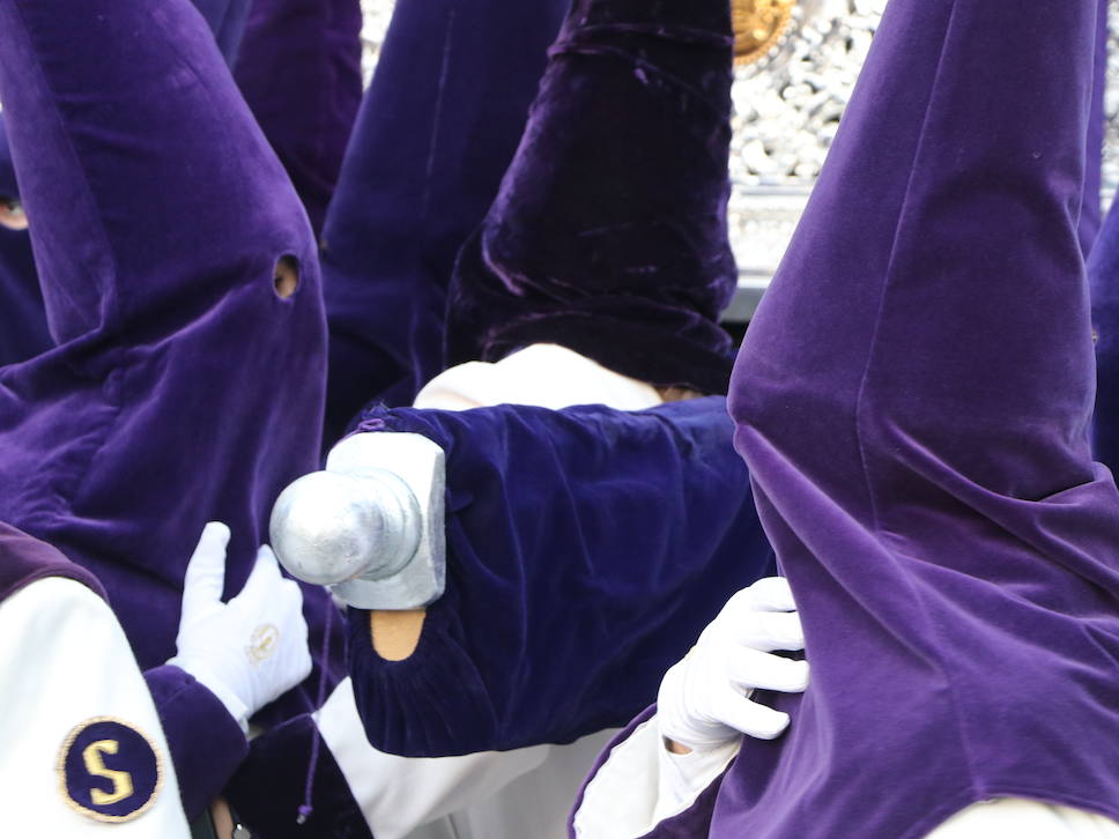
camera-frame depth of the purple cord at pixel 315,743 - 1.96 m
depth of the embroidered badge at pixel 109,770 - 1.64 m
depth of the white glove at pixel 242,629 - 1.95 m
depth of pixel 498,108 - 2.35 m
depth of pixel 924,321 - 1.54 m
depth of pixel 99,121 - 1.93 m
